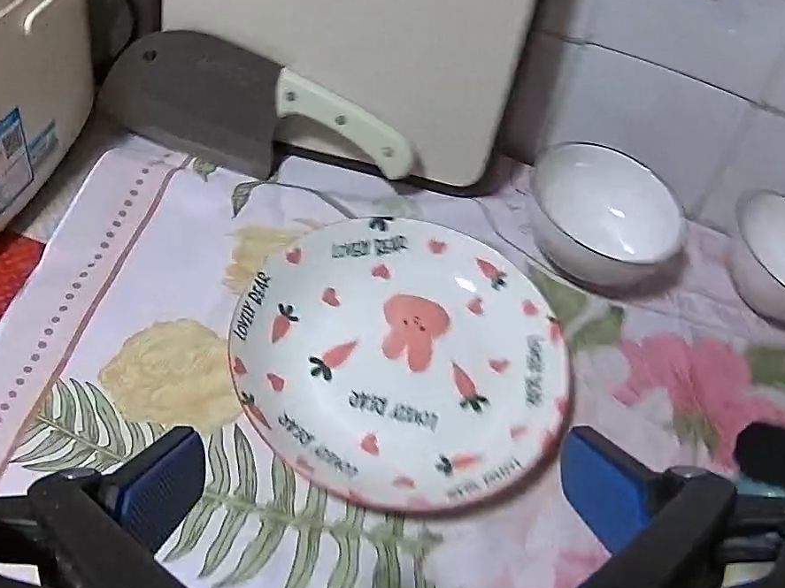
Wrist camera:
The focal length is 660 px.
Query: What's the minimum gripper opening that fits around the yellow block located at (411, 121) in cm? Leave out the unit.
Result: not in frame
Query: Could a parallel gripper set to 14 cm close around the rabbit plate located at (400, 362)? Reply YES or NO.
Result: NO
